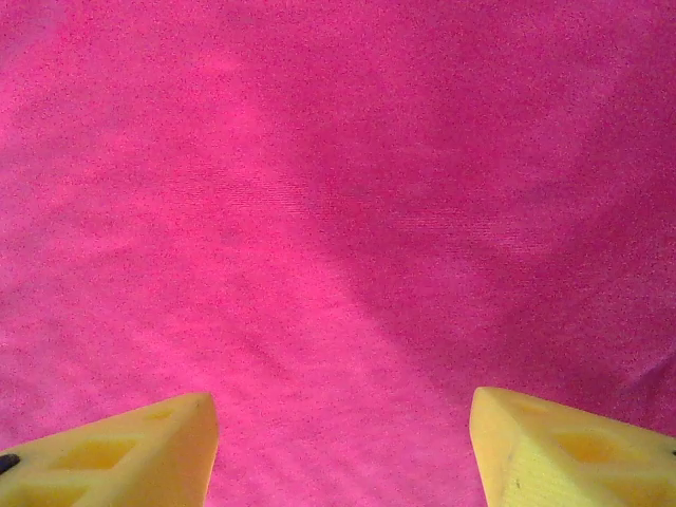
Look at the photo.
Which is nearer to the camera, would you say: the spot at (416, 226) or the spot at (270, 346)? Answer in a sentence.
From the camera's viewpoint, the closer of the spot at (416, 226) and the spot at (270, 346) is the spot at (416, 226).
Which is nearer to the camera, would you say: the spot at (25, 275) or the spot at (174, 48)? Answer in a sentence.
From the camera's viewpoint, the closer of the spot at (25, 275) and the spot at (174, 48) is the spot at (174, 48).
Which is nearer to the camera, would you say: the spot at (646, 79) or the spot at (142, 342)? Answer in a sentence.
From the camera's viewpoint, the closer of the spot at (646, 79) and the spot at (142, 342) is the spot at (646, 79).
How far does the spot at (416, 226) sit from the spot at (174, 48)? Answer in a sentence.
The vector from the spot at (174, 48) to the spot at (416, 226) has a length of 116 mm.
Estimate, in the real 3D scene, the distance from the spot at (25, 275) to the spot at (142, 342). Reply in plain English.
Straight-line distance, the spot at (25, 275) to the spot at (142, 342): 102 mm.
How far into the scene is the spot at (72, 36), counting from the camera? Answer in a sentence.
The spot at (72, 36) lies at roughly 184 mm from the camera.
